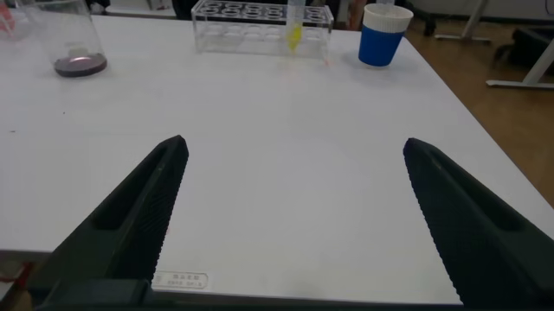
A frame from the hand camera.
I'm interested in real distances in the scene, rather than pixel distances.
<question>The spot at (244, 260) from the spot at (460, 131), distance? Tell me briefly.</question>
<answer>They're about 33cm apart.</answer>
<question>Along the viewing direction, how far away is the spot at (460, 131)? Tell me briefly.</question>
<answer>Roughly 37cm from the viewpoint.</answer>
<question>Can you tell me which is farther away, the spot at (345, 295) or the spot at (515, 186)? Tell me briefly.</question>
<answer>The farther one is the spot at (515, 186).</answer>
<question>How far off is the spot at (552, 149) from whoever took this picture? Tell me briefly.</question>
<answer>152cm or so.</answer>
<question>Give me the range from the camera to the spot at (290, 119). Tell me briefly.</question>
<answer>Maybe 38cm.</answer>
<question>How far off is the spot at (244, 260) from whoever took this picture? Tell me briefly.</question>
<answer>I'd say 23cm.</answer>
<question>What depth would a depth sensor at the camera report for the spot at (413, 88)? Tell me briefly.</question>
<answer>Maybe 46cm.</answer>
